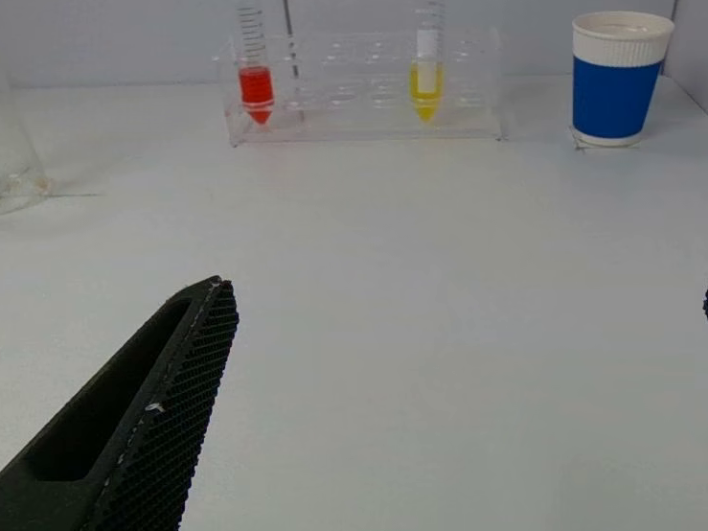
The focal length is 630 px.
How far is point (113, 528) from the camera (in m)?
0.076
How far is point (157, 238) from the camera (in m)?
0.423
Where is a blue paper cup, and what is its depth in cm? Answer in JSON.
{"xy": [621, 38], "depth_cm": 45.7}
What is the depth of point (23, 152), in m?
0.454
